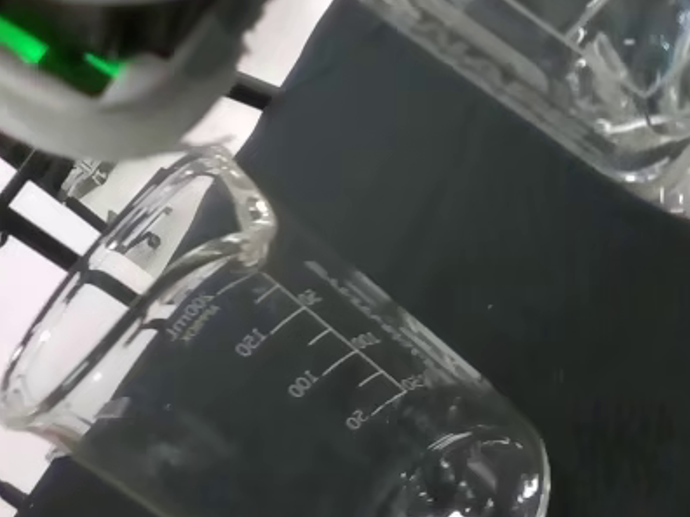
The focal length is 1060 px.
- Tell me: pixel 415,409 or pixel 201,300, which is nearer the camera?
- Pixel 201,300 sits closer.
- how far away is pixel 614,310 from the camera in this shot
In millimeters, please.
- The depth is 248 millimetres.
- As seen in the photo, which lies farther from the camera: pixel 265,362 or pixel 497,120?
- Pixel 497,120, by depth.
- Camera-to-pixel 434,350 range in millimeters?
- Around 222 millimetres.
